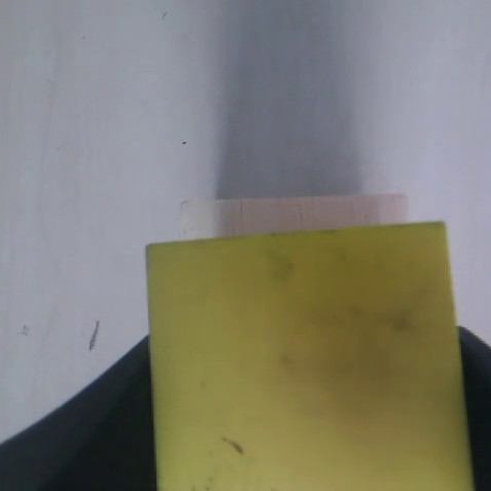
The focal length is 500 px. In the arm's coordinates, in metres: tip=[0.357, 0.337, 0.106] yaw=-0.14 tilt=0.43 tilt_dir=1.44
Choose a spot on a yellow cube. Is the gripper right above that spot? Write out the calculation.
Yellow cube: pixel (304, 358)
Going straight down, the gripper lands at: (309, 367)
Offset right in the image ~ -0.002 m
Offset up in the image ~ 0.006 m
Image right, in the arm's axes = (cos(yaw), sin(yaw)) = (cos(-0.14), sin(-0.14)) = (0.990, -0.140)
Image up, in the arm's axes = (-sin(yaw), cos(yaw)) = (0.140, 0.990)
Move = offset right * image right + offset up * image up = -0.002 * (0.990, -0.140) + 0.006 * (0.140, 0.990) = (-0.001, 0.006) m
Goal = tip + move = (0.357, 0.337) + (-0.001, 0.006) = (0.356, 0.343) m
Distance to move = sqrt((-0.001)**2 + 0.006**2) = 0.006 m
Lined up (within 0.02 m)? 0.006 < 0.02, so yes
